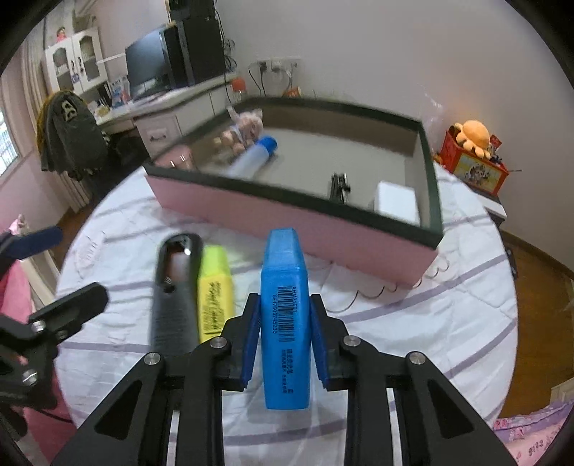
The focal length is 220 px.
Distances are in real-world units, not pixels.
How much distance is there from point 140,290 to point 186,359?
0.424ft

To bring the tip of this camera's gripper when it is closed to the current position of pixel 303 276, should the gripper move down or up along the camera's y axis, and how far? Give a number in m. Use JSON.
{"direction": "up", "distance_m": 0.021}

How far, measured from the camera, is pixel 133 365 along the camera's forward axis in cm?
12.1

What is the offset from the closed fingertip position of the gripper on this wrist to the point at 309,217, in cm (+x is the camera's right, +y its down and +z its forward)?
(1.7, -5.5, 1.8)

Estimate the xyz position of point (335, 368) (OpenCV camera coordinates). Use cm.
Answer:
(1.8, 4.2, 6.6)

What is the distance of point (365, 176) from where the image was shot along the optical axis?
23.4cm

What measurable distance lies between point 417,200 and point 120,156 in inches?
59.74

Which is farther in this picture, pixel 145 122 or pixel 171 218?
pixel 145 122

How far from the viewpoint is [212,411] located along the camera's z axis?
47mm

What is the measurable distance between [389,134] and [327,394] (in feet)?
1.046

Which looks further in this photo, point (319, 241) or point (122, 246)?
point (122, 246)

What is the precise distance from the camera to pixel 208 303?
14.3cm

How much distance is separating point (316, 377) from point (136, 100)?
1.686m

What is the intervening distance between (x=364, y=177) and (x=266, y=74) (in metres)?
1.075

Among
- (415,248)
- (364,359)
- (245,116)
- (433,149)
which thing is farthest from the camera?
(433,149)

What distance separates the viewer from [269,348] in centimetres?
9.6

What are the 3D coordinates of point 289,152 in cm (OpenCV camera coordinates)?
(0.8, -12.4, 27.5)

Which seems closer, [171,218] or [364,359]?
[364,359]

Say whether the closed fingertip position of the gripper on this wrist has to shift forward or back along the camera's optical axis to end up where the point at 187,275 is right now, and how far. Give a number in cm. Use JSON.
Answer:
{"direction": "forward", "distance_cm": 2.9}

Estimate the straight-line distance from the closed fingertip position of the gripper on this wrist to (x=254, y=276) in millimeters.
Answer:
47

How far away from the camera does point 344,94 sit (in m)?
0.864

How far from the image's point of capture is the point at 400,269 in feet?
0.467

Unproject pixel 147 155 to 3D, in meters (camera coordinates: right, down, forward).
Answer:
(-0.920, -0.611, 1.210)

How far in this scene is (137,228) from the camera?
0.212 m

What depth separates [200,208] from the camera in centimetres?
19.8

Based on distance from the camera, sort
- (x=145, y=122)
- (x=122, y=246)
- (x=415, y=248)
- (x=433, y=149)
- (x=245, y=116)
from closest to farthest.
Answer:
(x=415, y=248) → (x=122, y=246) → (x=245, y=116) → (x=145, y=122) → (x=433, y=149)

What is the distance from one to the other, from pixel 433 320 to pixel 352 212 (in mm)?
102
